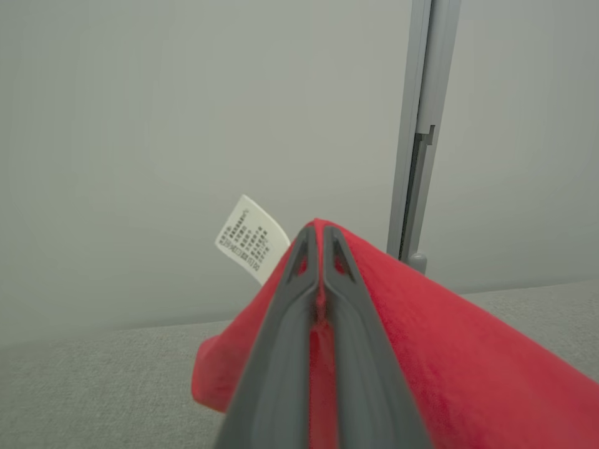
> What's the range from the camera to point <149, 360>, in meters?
0.303 meters
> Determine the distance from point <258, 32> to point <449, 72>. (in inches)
12.1 inches
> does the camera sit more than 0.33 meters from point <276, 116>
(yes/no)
yes
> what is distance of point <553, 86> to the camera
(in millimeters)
484 millimeters
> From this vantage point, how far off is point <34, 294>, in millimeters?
615 millimeters
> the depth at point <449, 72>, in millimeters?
471 millimeters
